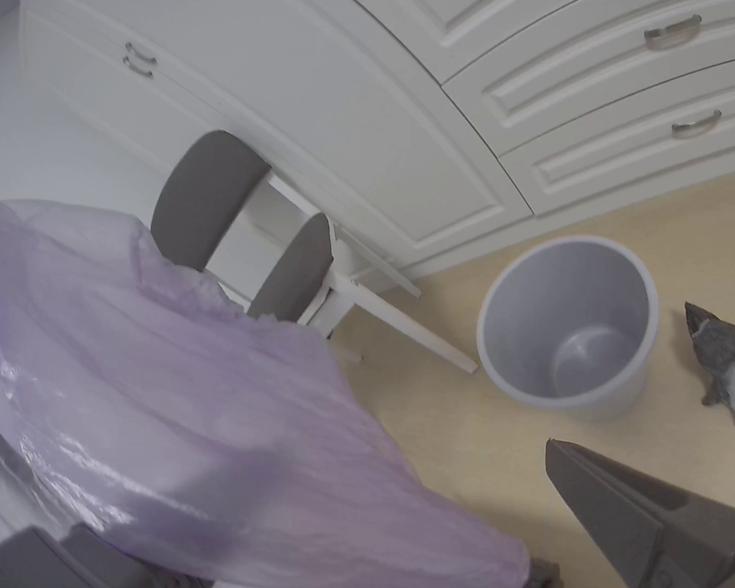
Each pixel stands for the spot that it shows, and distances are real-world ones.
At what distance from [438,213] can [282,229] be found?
0.525 m

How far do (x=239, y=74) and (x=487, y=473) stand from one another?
0.963 m

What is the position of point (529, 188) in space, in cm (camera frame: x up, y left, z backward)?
(23.9, -34.9, -52.9)

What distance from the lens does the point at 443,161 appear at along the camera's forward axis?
0.555 meters

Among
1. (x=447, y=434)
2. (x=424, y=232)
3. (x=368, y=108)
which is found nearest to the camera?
(x=368, y=108)

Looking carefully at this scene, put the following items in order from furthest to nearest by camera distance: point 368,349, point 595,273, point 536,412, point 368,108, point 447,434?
point 368,349
point 447,434
point 368,108
point 536,412
point 595,273

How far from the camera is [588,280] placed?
13.18 inches

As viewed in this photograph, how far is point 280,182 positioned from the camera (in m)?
0.681

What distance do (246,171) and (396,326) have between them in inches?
20.56

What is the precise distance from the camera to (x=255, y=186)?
0.672 m

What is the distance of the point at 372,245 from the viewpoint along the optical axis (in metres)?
0.878

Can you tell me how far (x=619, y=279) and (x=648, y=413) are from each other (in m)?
0.234

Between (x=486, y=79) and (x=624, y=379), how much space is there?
0.491m

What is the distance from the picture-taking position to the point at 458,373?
636 mm

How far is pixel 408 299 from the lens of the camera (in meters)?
0.965

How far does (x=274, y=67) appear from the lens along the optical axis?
463 millimetres

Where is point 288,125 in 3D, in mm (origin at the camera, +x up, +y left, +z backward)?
(380, 188, -583)

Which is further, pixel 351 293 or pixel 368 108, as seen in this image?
pixel 368 108

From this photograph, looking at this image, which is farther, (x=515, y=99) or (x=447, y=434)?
(x=447, y=434)

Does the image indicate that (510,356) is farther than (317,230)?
No

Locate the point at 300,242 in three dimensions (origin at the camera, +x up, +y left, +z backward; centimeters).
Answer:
(11.7, 15.3, -63.3)

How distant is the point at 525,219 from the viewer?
24.01 inches

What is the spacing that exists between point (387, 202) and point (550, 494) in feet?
2.393
